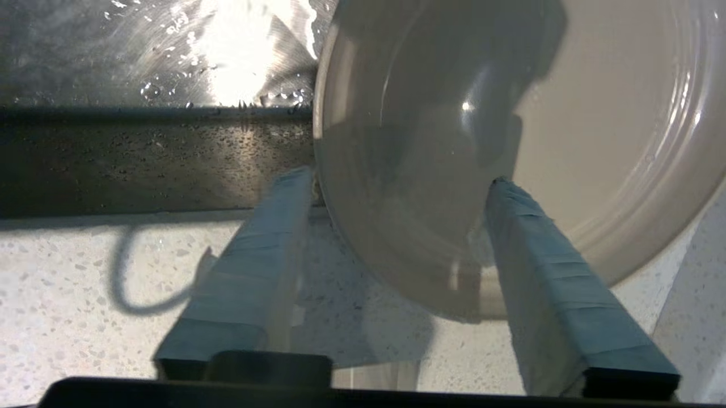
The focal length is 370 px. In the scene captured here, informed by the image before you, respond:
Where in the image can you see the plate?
[596,113]

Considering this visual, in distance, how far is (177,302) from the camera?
0.570 feet
